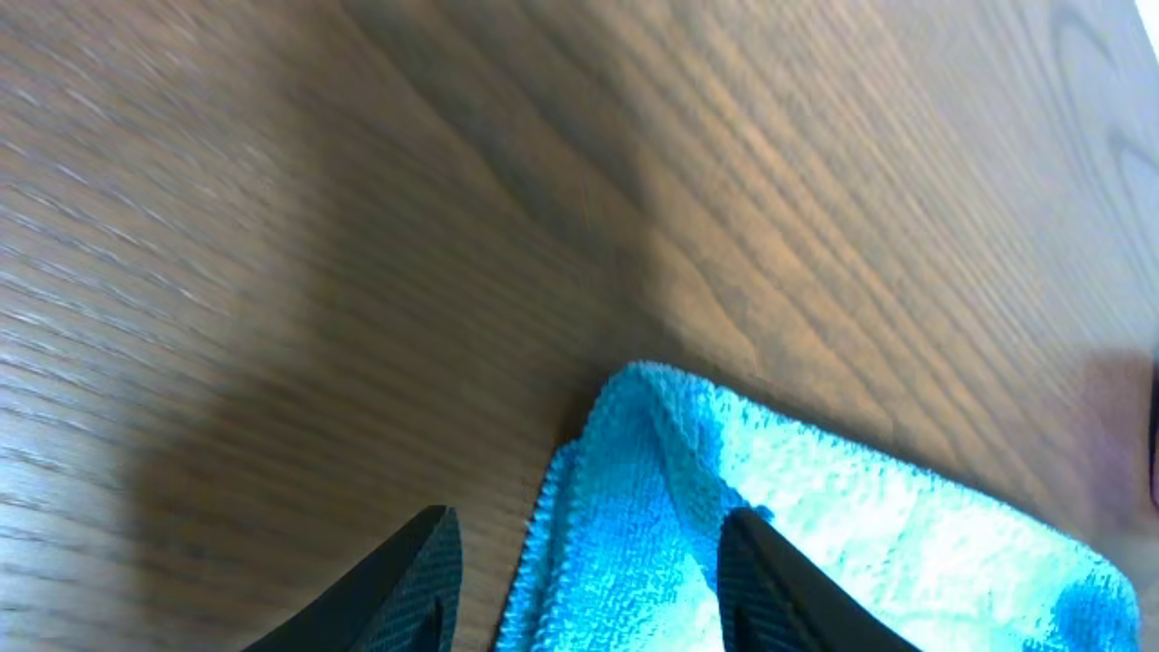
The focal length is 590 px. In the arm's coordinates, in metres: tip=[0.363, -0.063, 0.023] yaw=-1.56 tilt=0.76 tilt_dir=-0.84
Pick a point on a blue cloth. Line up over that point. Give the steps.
Blue cloth: pixel (964, 573)
Spot straight below the gripper: (479, 488)
Offset right in the image ≈ 0.185 m
Offset up in the image ≈ -0.053 m
Image right, in the arm's axes = (cos(yaw), sin(yaw)) = (cos(-1.56), sin(-1.56)) = (0.011, -1.000)
Image up, in the arm's axes = (-sin(yaw), cos(yaw)) = (1.000, 0.011)
Move = offset right * image right + offset up * image up = 0.185 * (0.011, -1.000) + (-0.053) * (1.000, 0.011) = (-0.051, -0.186) m
New position = tip + move = (0.363, -0.063) + (-0.051, -0.186) = (0.312, -0.249) m
Distance to move = sqrt((-0.051)^2 + (-0.186)^2) = 0.193 m
Lined up before the move (within 0.02 m)? 0.193 >= 0.02, so no
